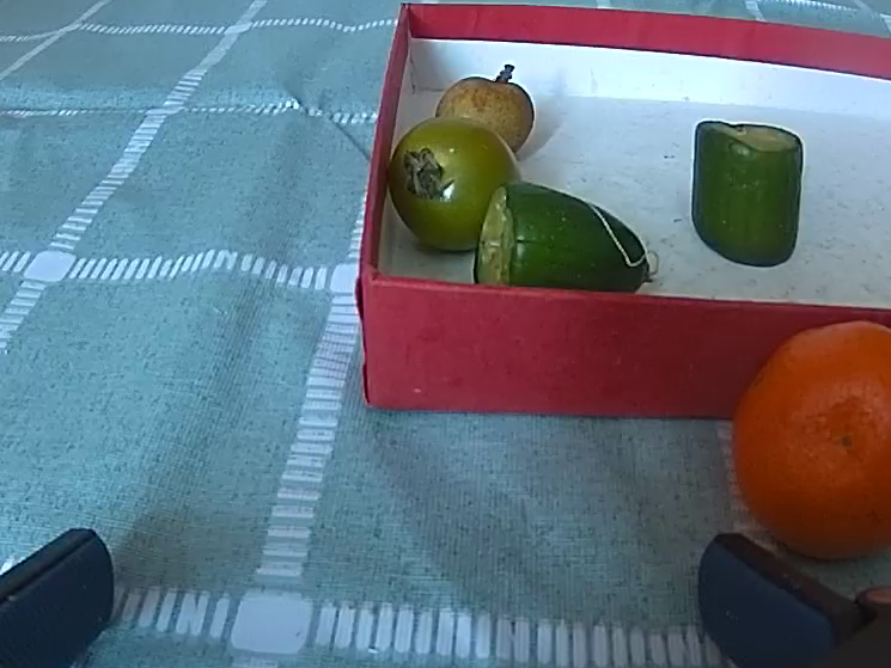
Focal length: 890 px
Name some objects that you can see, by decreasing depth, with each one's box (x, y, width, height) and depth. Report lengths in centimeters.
- green cucumber piece: [691, 121, 113, 145]; 22.2 cm
- green tomato: [387, 117, 131, 134]; 21.6 cm
- green cucumber piece: [474, 182, 175, 111]; 19.4 cm

